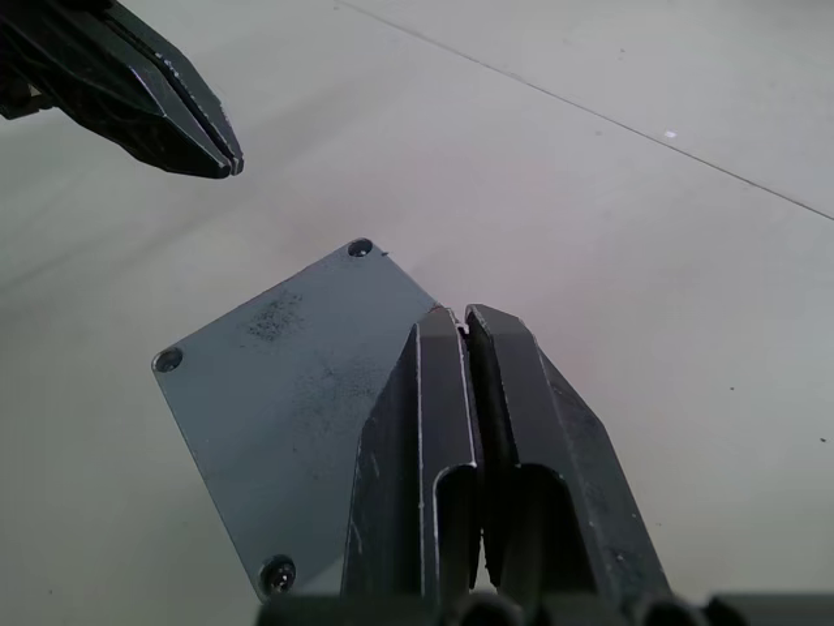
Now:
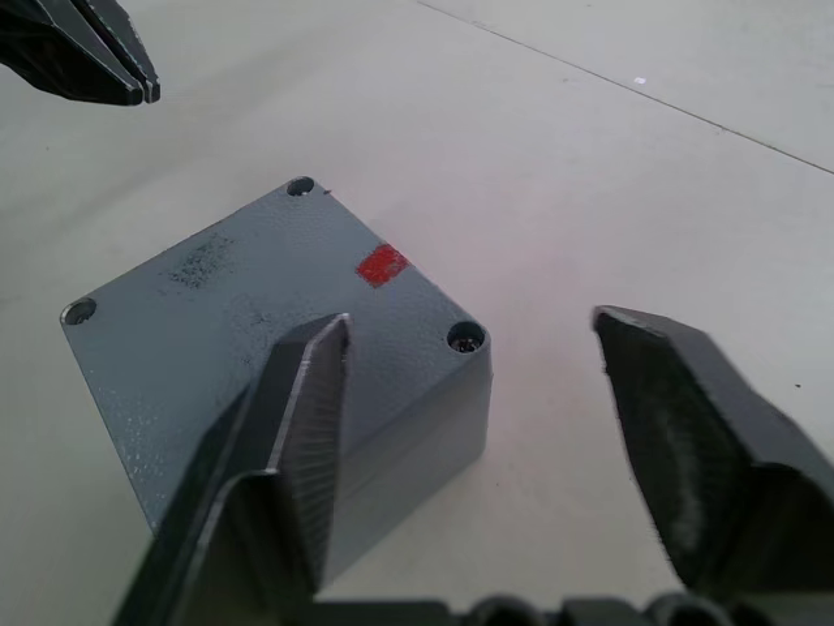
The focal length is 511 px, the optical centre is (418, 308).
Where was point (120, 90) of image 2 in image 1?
[212, 166]
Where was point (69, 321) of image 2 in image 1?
[159, 368]
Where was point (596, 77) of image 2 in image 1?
[627, 131]
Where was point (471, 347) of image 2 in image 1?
moved
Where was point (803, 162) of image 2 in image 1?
out of view
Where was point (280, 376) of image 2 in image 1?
on the gripper
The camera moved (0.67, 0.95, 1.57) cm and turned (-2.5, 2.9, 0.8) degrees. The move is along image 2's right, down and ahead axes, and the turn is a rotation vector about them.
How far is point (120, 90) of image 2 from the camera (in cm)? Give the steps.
Same point in image 1: (212, 166)
Lens distortion: small
Without the rotation = (212, 166) rotated by (2.5, -2.9, -0.8) degrees = (176, 141)
Shift in x = 176 - 120 = 56 px
Pixels from centre = 176 - 418 = -242 px
Depth = (focal length * move right - pixels from centre * move ahead) / shift = (511 * 0.67 - (-242) * 1.57) / 56 = (342.37 - (-379.94)) / 56 = 722.31 / 56 = 12.9 cm
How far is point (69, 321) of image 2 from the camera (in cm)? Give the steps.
Same point in image 1: (159, 368)
Lens distortion: small
Without the rotation = (159, 368) rotated by (2.5, -2.9, -0.8) degrees = (128, 351)
Shift in x = 128 - 69 = 59 px
Pixels from centre = 128 - 418 = -290 px
Depth = (focal length * move right - pixels from centre * move ahead) / shift = (511 * 0.67 - (-290) * 1.57) / 59 = (342.37 - (-455.3)) / 59 = 797.67 / 59 = 13.5 cm
